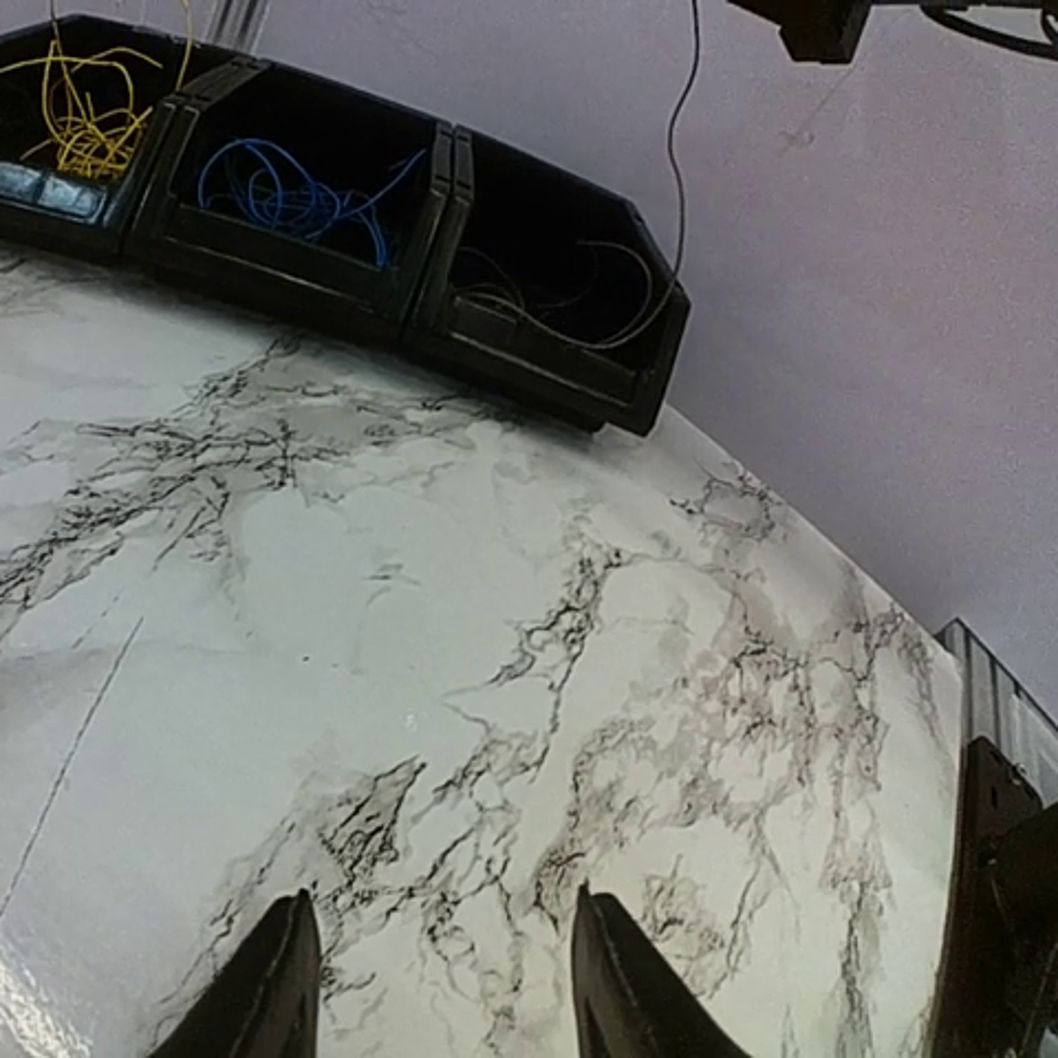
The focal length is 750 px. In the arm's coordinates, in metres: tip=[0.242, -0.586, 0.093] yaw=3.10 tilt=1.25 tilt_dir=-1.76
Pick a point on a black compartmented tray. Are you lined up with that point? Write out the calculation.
Black compartmented tray: at (344, 281)
Spot straight below the gripper: (307, 1009)
Offset right in the image ≈ -0.027 m (measured in the arm's xy plane; from this camera angle, the point appears right of the landing spot)
Offset up in the image ≈ 0.250 m
Image right, in the arm's axes = (cos(yaw), sin(yaw)) = (cos(3.10), sin(3.10)) = (-0.999, 0.042)
Image up, in the arm's axes = (-sin(yaw), cos(yaw)) = (-0.042, -0.999)
Move = offset right × image right + offset up × image up = -0.027 × (-0.999, 0.042) + 0.250 × (-0.042, -0.999) = (0.016, -0.251) m
Target = tip + move = (0.242, -0.586) + (0.016, -0.251) = (0.258, -0.837) m
Distance to move = √(0.016² + (-0.251)²) = 0.252 m
Lined up (within 0.02 m)? 0.252 ≥ 0.02, so no
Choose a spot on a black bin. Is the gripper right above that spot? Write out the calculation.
Black bin: at (536, 241)
Spot straight below the gripper: (307, 1009)
Offset right in the image ≈ 0.080 m
Offset up in the image ≈ 0.409 m
Image right, in the arm's axes = (cos(yaw), sin(yaw)) = (cos(3.10), sin(3.10)) = (-0.999, 0.042)
Image up, in the arm's axes = (-sin(yaw), cos(yaw)) = (-0.042, -0.999)
Move = offset right × image right + offset up × image up = 0.080 × (-0.999, 0.042) + 0.409 × (-0.042, -0.999) = (-0.097, -0.405) m
Target = tip + move = (0.242, -0.586) + (-0.097, -0.405) = (0.145, -0.991) m
Distance to move = √((-0.097)² + (-0.405)²) = 0.416 m
Lined up (within 0.02 m)? 0.416 ≥ 0.02, so no
